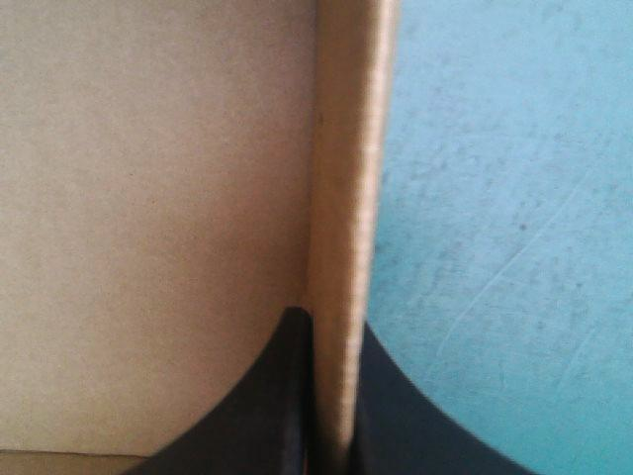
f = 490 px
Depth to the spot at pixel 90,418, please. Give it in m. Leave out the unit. 0.175
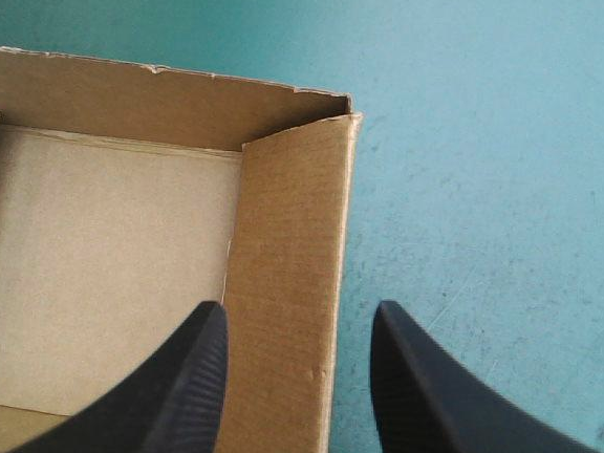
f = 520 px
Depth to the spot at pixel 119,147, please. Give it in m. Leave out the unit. 0.304
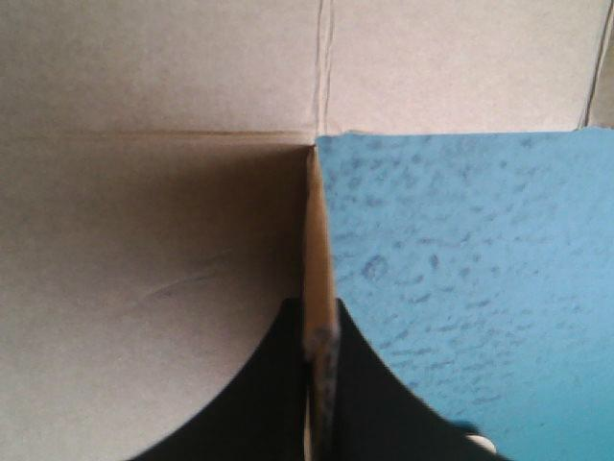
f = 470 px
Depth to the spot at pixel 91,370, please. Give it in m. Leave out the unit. 0.130
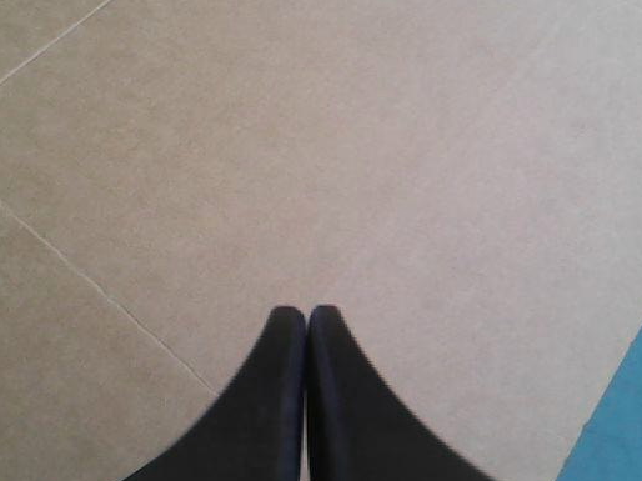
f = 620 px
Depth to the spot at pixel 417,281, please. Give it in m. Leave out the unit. 0.252
